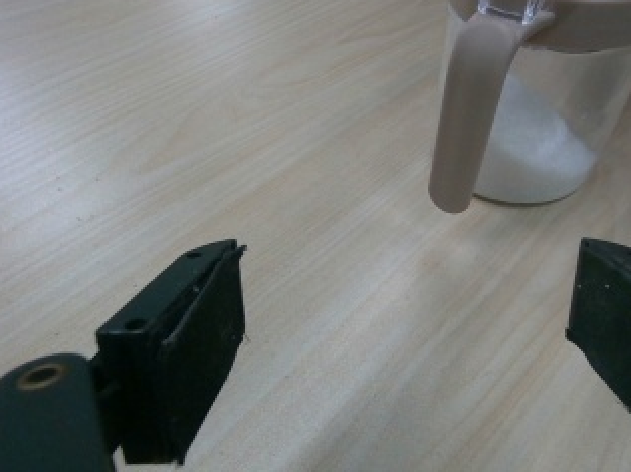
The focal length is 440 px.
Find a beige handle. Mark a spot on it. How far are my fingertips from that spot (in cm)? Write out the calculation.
Where the fingertips would meet: pixel (411, 260), depth ≈ 11.4 cm
Beige handle: pixel (491, 37), depth ≈ 12.6 cm
Ahead = object depth - fingertip depth = 12.6 - 11.4 = 1.2 cm
Right of the fingertips ≈ 2.4 cm
Down from the fingertips ≈ -6.4 cm
Distance = √(ahead² + right² + down²) = √(1.2² + 2.4² + (-6.4)²) = 6.9 cm
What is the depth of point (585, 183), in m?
0.21
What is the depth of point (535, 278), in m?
0.18
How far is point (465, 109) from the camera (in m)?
0.14
